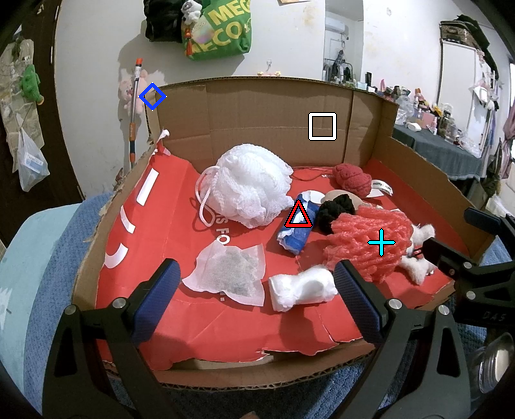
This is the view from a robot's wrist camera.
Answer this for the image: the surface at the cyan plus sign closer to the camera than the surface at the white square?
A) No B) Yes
B) Yes
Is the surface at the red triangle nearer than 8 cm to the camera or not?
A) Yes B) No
B) No
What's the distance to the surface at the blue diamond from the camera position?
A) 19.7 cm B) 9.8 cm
A) 19.7 cm
